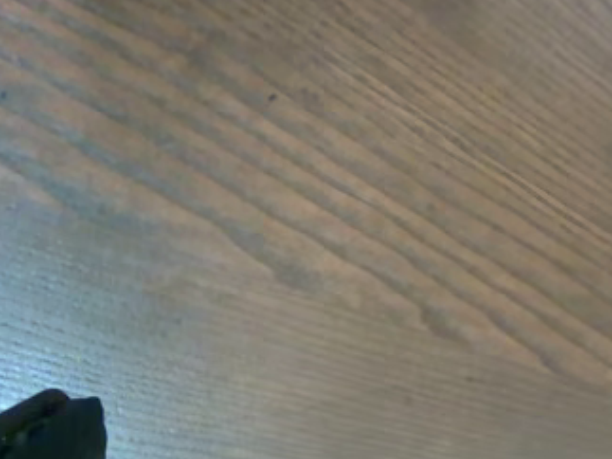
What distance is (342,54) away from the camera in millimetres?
263

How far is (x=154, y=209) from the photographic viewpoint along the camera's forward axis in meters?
0.25

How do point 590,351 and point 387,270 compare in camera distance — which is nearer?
point 387,270

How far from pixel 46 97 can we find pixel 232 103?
0.07 m

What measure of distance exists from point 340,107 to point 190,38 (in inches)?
2.66

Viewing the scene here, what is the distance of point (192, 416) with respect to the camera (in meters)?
0.27

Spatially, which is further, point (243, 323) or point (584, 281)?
point (584, 281)

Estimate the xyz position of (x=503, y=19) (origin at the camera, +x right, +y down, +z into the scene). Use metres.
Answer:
(0.097, -0.103, 0.290)

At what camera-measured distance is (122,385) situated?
10.04 inches

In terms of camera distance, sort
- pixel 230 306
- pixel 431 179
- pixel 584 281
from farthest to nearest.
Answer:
pixel 584 281 → pixel 431 179 → pixel 230 306

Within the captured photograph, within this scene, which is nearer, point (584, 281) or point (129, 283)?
point (129, 283)

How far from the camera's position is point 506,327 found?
327 mm

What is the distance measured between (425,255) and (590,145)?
0.395 ft

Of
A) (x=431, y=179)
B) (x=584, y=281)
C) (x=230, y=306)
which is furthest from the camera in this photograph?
(x=584, y=281)

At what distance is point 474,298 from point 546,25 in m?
0.15

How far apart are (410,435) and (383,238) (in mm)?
107

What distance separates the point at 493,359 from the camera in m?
0.33

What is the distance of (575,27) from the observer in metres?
0.31

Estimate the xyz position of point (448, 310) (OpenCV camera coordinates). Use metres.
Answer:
(0.073, 0.041, 0.309)

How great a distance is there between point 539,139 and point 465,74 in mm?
59

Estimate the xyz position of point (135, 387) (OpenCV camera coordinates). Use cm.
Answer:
(-6.6, 6.3, 25.7)

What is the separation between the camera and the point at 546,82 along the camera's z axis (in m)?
0.31

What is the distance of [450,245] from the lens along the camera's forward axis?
0.30m
